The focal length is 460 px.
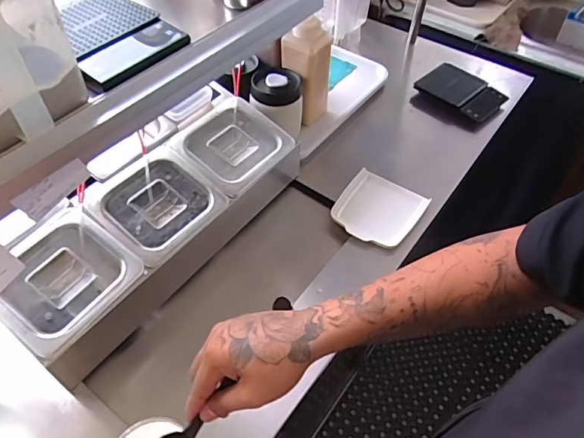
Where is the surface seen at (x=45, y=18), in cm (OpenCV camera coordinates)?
(-22.1, -18.0, 40.9)

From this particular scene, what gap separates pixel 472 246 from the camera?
0.43 meters

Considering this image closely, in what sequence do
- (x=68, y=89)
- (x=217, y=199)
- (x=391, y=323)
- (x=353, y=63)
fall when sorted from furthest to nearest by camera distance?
(x=353, y=63)
(x=217, y=199)
(x=68, y=89)
(x=391, y=323)

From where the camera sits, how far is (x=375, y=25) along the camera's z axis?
124.0 cm

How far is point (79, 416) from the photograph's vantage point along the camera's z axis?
67.9 centimetres

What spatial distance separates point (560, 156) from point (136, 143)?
1.12 metres

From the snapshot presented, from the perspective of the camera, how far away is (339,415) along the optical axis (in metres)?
0.62

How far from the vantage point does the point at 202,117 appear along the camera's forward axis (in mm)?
825

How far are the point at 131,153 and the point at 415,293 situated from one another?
0.53m

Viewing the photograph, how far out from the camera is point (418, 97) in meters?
1.07

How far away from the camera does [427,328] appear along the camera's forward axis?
16.62 inches

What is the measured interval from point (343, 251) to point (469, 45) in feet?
2.51

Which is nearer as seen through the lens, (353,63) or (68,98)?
(68,98)

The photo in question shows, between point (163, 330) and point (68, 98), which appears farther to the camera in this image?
point (163, 330)

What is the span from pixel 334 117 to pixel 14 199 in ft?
2.35

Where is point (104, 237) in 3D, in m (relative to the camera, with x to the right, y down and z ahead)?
(-0.276, 0.027, 0.673)

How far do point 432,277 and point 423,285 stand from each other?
0.040 feet

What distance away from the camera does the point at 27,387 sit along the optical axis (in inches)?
26.28

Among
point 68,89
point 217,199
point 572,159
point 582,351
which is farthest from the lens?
point 572,159

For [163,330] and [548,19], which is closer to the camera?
[163,330]

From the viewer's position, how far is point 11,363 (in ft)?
2.17

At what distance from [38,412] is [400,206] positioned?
677 mm

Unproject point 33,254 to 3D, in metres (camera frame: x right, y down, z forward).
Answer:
(-0.374, 0.052, 0.660)
